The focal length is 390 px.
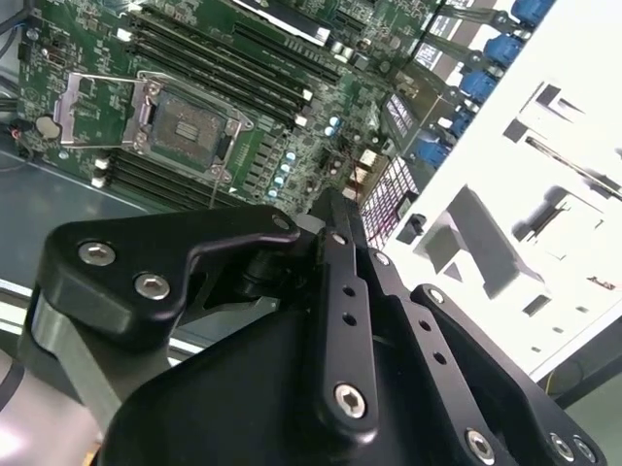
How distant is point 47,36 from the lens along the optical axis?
30.3 cm

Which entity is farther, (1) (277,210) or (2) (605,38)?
(2) (605,38)

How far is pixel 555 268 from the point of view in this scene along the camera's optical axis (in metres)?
0.42

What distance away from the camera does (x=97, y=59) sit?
12.27 inches

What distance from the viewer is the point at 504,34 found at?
19.0cm

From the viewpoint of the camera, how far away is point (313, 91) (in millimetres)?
317

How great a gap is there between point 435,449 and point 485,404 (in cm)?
3.5

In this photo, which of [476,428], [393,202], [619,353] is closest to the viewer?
[476,428]

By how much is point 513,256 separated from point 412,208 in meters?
0.12

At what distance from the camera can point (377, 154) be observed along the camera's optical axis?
1.084 feet

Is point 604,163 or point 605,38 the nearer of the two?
point 605,38

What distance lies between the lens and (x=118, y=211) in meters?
0.36

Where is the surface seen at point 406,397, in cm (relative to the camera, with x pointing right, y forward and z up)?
(2.0, 7.8, -3.4)

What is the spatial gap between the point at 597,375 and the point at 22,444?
209.6 cm

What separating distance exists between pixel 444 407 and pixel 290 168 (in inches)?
11.96

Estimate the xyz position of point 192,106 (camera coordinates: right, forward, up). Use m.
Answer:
(-0.099, 0.327, 0.107)

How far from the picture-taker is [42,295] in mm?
71
